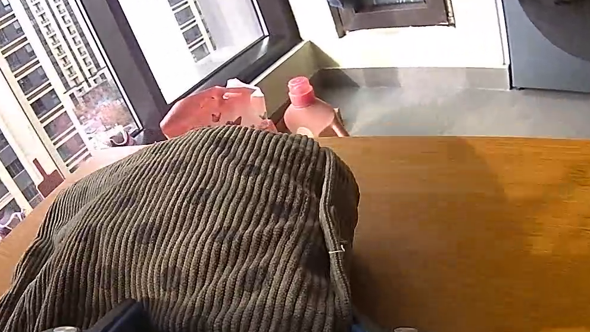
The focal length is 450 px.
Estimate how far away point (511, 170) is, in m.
0.214
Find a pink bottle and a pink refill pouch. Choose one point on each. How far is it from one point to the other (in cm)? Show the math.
Pink bottle: pixel (309, 114), depth ≈ 99.3 cm
Pink refill pouch: pixel (236, 104), depth ≈ 99.6 cm
Offset across the image ≈ 16.9 cm
Depth offset = 99.6 - 99.3 = 0.3 cm
Distance = √(offset across the image² + depth offset²) = √(16.9² + 0.3²) = 16.9 cm
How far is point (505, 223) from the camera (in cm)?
18.8
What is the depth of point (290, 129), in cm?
105.1
